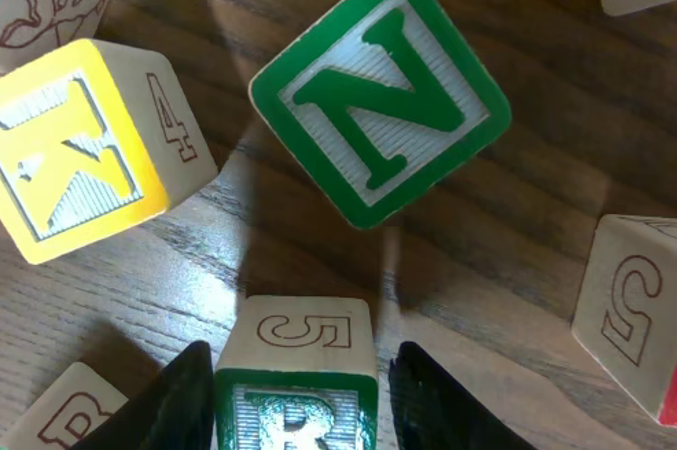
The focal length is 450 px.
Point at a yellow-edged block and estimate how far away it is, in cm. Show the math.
Position in the image: (73, 146)
Edges: (41, 57), (126, 228)
Apparent size = √((126 − 41)² + (228 − 57)²) = 191 px
Physical size ≈ 3.0 cm
Distance from the camera = focal length × physical size / apparent size = 450 × 3.0 / 191 = 7.1 cm
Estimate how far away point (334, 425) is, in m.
0.08
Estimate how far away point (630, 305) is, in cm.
8.5
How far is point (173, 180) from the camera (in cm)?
7.7
